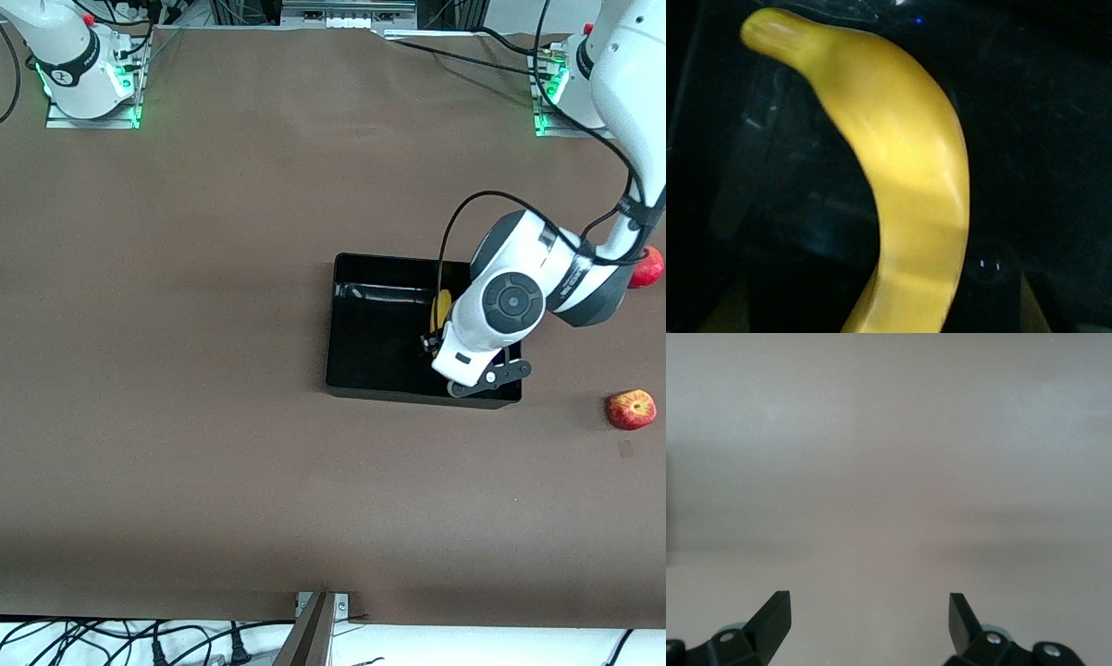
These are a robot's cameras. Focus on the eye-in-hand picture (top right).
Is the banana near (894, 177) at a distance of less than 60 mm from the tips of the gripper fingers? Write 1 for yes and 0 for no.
1
